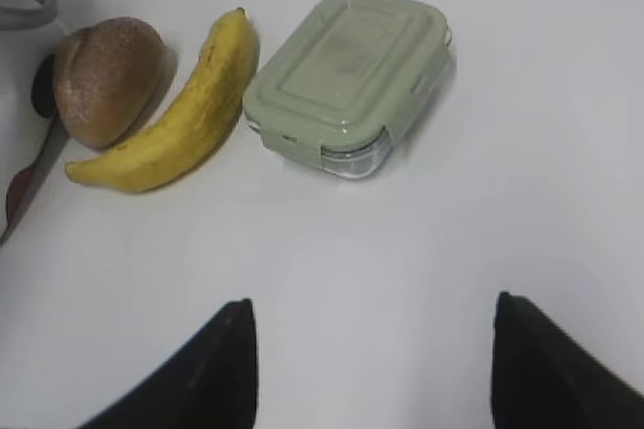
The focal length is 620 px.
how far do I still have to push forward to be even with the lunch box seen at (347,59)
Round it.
31 centimeters.
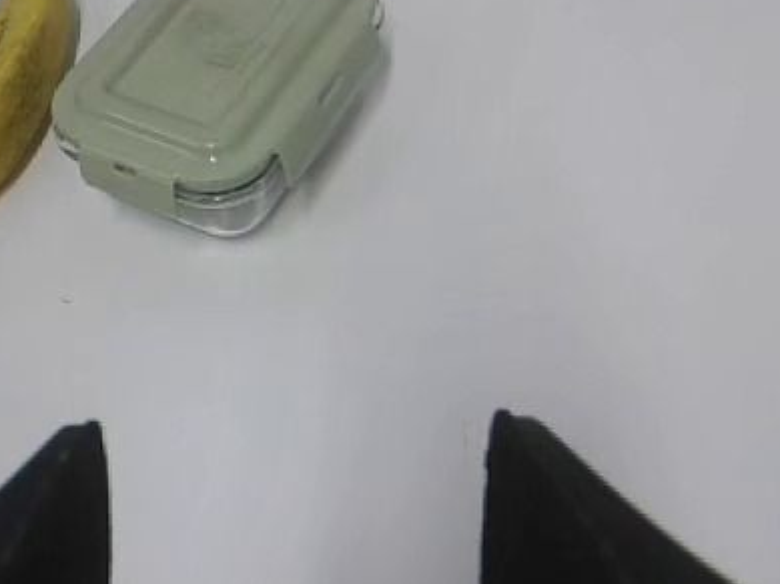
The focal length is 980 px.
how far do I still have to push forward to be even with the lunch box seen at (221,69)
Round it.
30 centimeters.
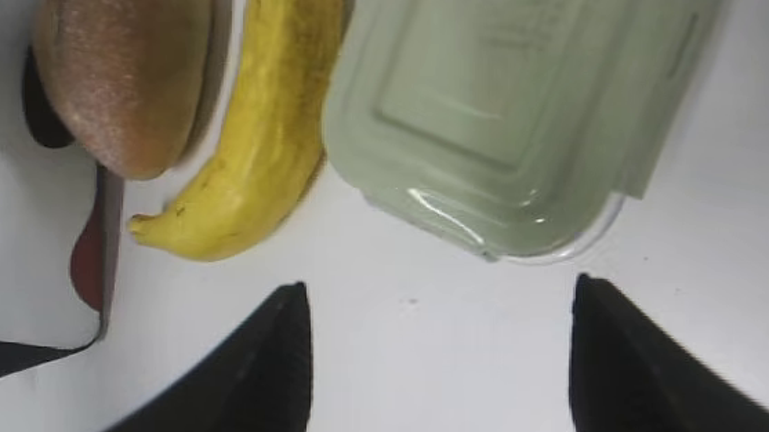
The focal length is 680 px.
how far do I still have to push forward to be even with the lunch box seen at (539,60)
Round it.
8 centimeters.
